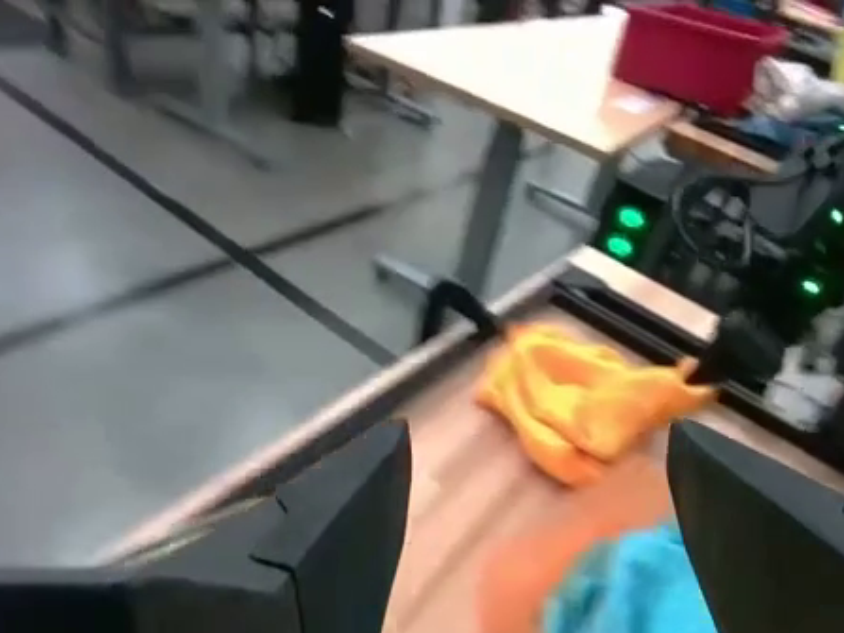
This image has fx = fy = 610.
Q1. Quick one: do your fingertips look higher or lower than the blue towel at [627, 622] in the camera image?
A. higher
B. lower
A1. A

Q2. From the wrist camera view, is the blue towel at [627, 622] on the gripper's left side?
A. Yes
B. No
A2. B

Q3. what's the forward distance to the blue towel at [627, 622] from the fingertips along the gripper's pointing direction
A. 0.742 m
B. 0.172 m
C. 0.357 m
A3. B

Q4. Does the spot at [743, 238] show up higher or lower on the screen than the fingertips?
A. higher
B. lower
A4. A

